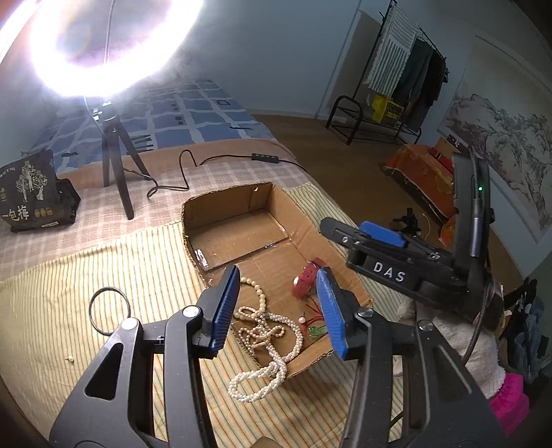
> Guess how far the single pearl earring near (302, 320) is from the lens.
10.2 in.
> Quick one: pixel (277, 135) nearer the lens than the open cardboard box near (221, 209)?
No.
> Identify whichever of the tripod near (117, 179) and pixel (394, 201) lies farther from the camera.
Pixel (394, 201).
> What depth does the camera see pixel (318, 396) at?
7.6 in.
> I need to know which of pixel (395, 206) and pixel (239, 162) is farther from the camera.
Pixel (395, 206).
